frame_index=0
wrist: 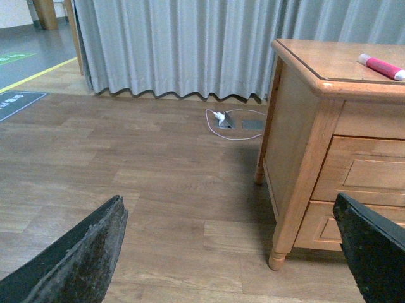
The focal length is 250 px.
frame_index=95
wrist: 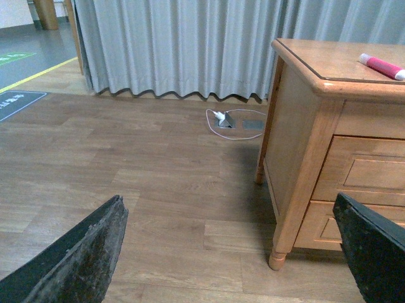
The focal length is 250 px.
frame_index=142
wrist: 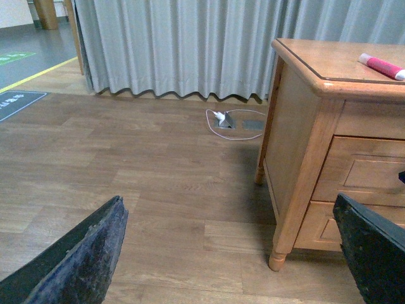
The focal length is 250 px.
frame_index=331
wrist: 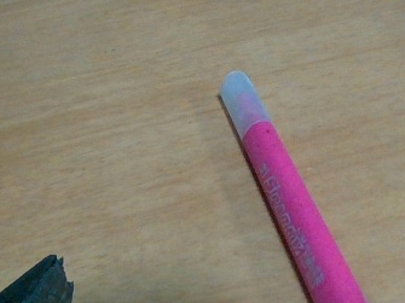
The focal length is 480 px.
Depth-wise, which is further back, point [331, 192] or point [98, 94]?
point [98, 94]
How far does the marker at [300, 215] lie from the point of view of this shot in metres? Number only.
0.16
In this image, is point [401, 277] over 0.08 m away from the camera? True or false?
true
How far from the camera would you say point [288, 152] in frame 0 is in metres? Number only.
0.58
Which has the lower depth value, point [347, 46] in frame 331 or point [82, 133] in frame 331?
point [82, 133] in frame 331
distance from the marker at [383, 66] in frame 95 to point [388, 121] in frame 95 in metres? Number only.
0.09
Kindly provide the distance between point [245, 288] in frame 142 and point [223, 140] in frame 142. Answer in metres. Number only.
0.78
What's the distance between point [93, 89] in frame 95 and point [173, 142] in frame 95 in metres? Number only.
0.92
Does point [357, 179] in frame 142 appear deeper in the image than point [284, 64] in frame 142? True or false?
false
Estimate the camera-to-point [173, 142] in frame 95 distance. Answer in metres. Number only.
1.24
